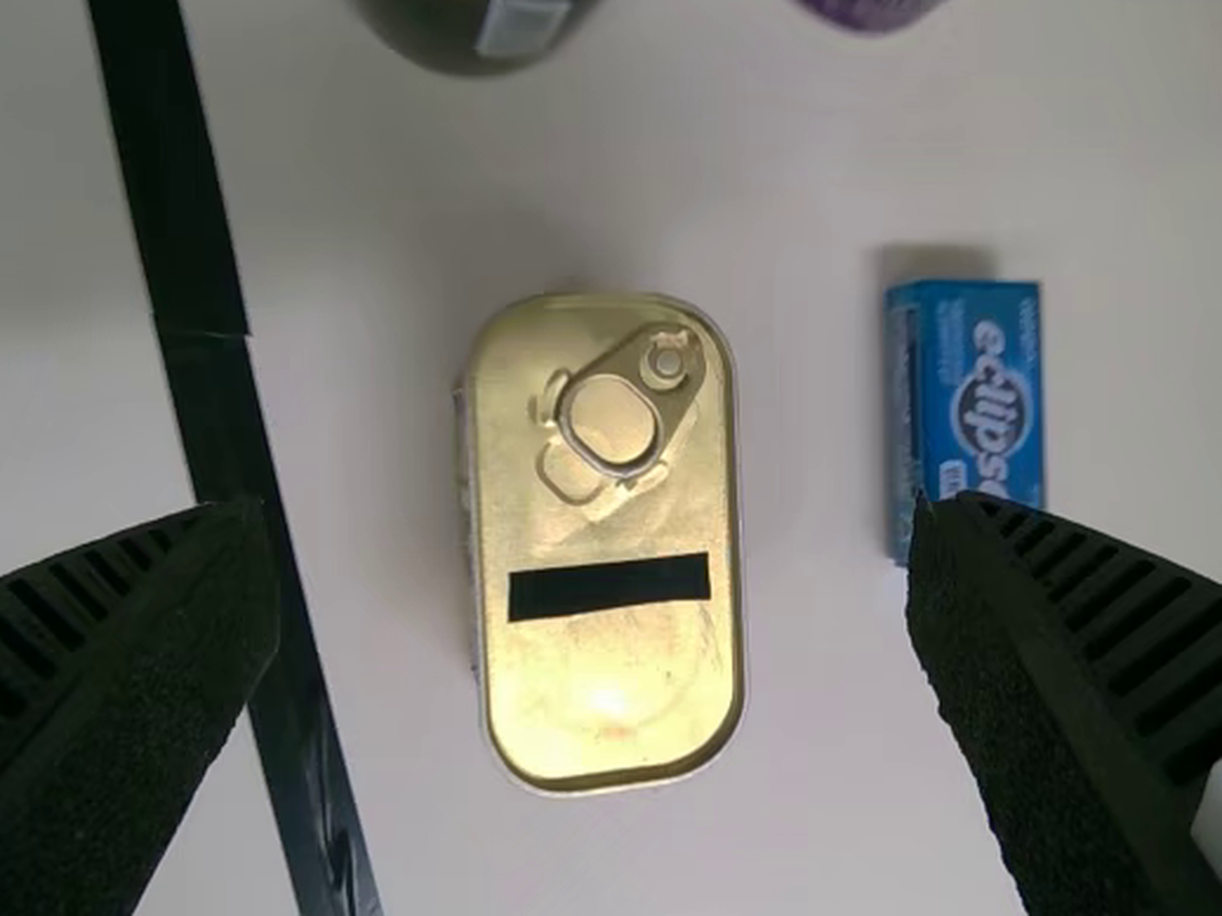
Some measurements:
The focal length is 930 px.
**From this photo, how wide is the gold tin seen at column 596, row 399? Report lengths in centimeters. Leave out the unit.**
5.4

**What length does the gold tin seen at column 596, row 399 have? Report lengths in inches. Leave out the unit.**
3.9

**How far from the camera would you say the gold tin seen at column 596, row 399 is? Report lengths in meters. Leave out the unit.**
0.182

